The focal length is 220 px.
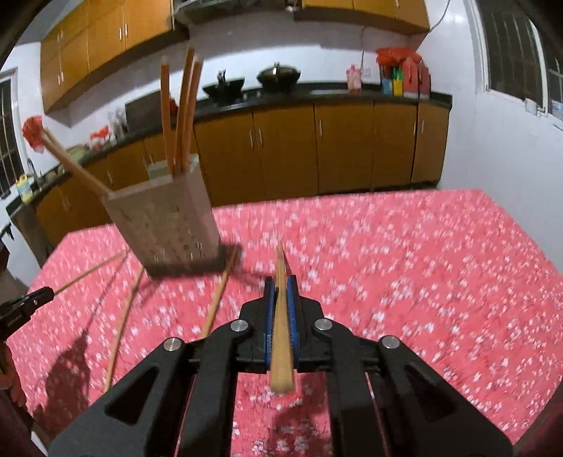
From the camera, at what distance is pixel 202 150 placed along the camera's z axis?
1258 millimetres

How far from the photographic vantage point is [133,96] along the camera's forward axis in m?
1.366

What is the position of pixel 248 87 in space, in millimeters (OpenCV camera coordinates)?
(-272, -1162, 1500)

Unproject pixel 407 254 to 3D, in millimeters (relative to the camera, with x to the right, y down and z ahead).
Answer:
(177, 37, 267)

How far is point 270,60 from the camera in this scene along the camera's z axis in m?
1.384

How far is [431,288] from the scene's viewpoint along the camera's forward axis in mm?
214

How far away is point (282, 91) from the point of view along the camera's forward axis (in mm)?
1300

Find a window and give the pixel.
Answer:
(510, 49)

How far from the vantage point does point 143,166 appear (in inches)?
49.25

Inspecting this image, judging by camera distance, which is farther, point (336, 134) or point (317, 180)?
point (317, 180)

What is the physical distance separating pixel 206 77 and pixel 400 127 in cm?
157.2

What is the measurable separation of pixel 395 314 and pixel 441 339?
6.4 cm

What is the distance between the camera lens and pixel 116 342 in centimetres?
18.7

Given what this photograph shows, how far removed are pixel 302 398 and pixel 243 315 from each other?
0.426 feet

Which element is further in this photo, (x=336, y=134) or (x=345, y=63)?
(x=345, y=63)

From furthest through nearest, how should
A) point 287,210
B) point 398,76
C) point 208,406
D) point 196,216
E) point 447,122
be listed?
point 398,76 > point 447,122 > point 287,210 > point 196,216 > point 208,406

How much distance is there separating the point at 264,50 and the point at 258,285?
6.095ft

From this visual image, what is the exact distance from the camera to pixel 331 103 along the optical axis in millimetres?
1159
